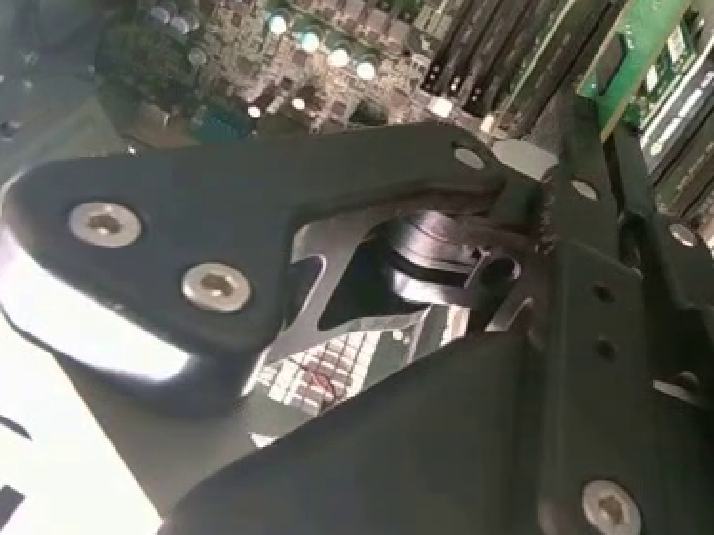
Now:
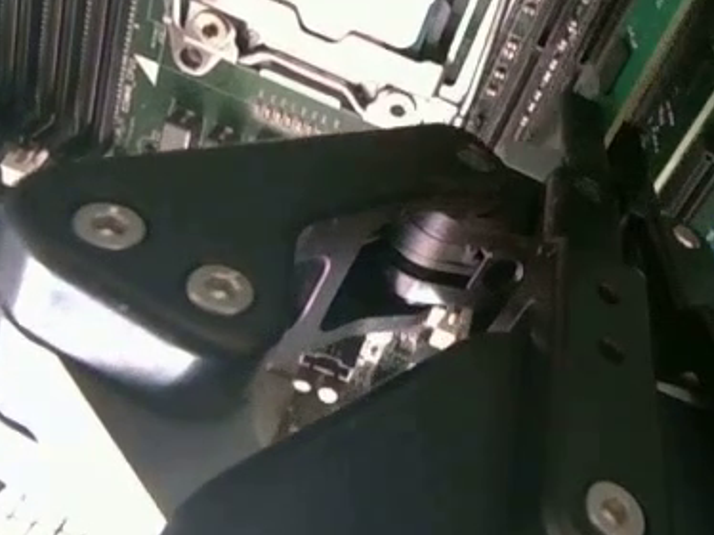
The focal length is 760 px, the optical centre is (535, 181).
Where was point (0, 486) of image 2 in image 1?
hidden
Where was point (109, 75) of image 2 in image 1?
out of view
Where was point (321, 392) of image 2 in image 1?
hidden
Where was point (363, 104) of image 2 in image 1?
out of view
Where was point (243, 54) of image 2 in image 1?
out of view
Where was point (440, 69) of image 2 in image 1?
out of view
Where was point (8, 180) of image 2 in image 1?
out of view
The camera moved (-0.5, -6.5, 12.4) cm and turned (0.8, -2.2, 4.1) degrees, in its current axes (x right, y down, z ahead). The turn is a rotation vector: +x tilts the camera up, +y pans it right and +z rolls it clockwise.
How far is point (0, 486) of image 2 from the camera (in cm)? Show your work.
Same point in image 1: hidden, so can't triangulate
Depth by eye ≈ 19.9 cm
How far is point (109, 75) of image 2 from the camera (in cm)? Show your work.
Same point in image 1: out of view, so can't triangulate
Depth by eye ≈ 18.8 cm
